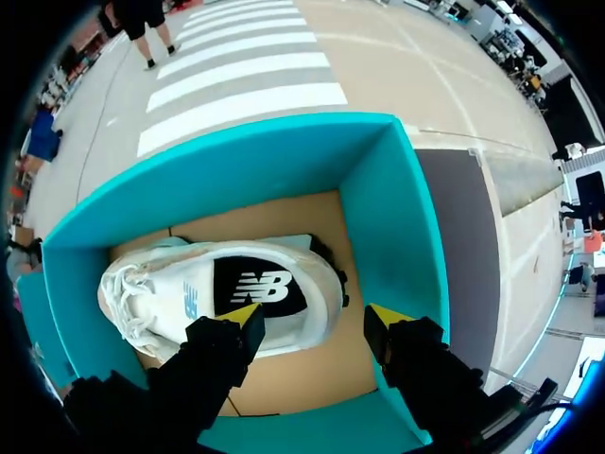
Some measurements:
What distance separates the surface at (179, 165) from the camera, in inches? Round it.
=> 3 in, roughly.
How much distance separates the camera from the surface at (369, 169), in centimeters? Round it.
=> Estimated at 14 cm.
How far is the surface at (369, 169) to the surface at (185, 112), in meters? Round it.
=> Approximately 1.42 m.
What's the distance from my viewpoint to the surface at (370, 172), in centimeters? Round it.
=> 14 cm or so.
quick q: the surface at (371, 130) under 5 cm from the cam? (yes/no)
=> no
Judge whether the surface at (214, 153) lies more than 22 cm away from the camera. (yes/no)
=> no
